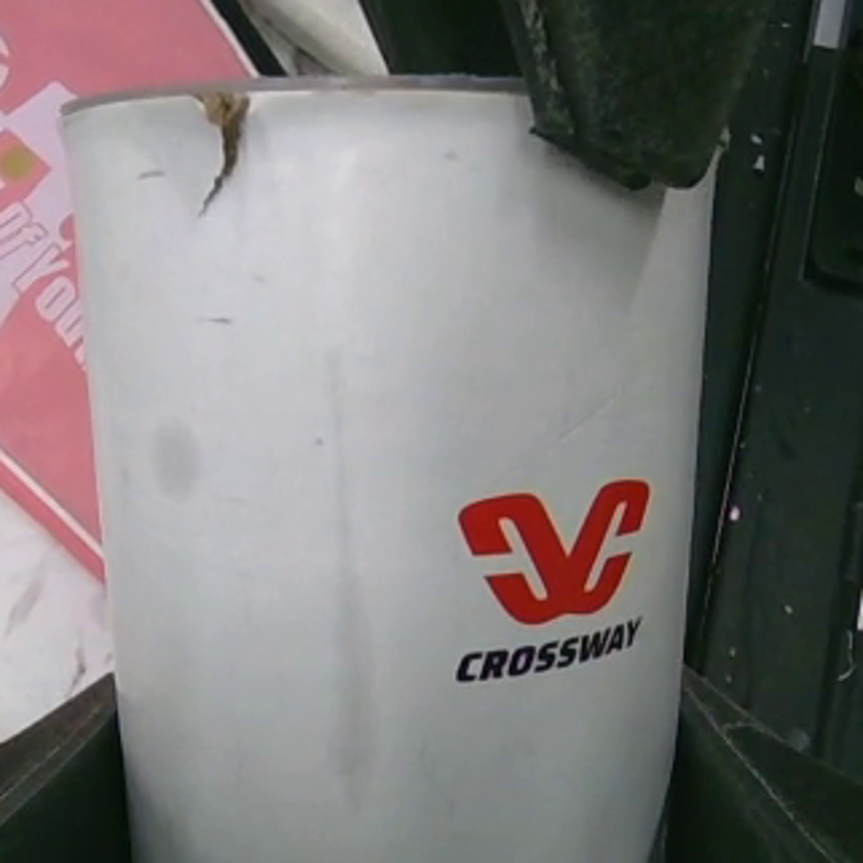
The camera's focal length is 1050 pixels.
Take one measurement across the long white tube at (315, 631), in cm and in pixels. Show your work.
Real size: about 5.6 cm
Edge pixels: (113, 631), (682, 631)
Apparent size = 682 - 113 = 569 px
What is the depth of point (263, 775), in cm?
9.4
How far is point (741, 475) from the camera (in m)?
0.365
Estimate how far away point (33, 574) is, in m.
0.346
